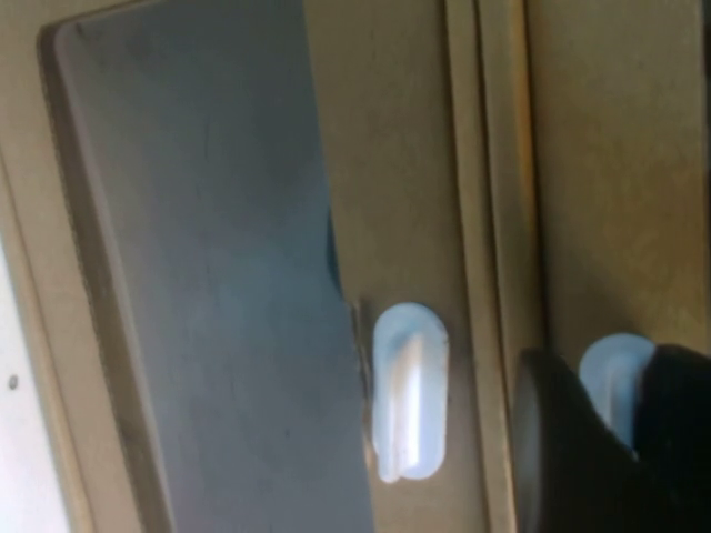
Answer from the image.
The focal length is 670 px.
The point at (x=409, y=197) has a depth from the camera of 0.127 m.
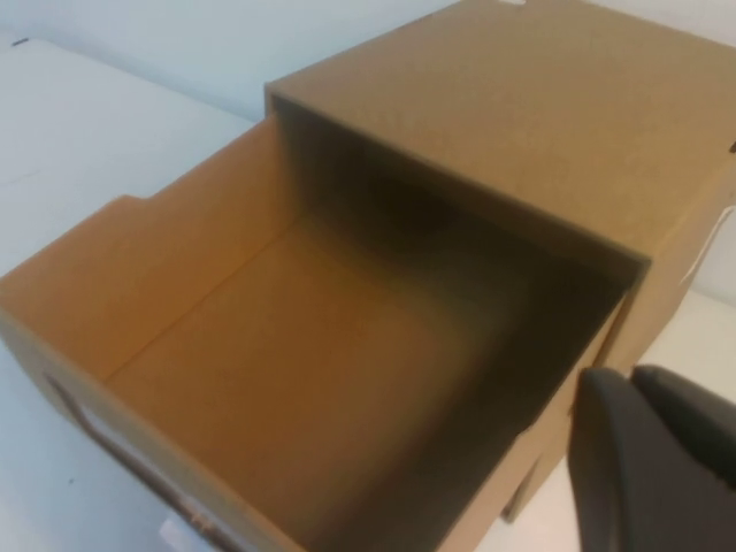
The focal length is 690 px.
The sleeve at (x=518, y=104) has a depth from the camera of 0.483 m.
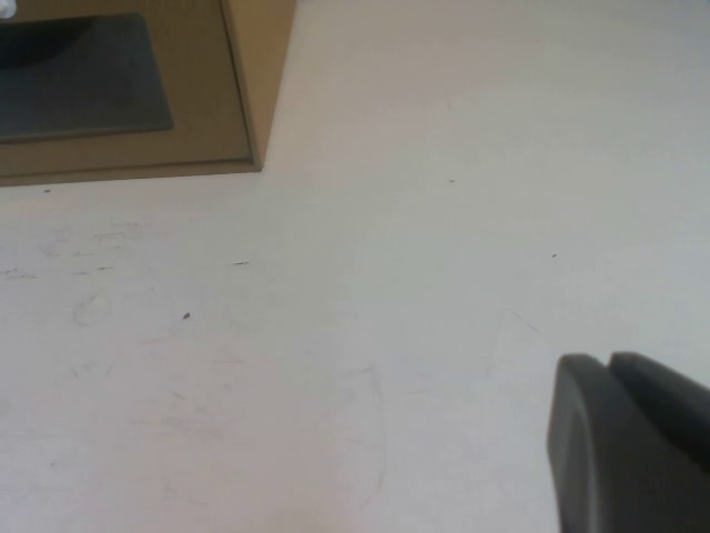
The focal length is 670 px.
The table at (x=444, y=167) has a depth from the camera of 0.424 m.
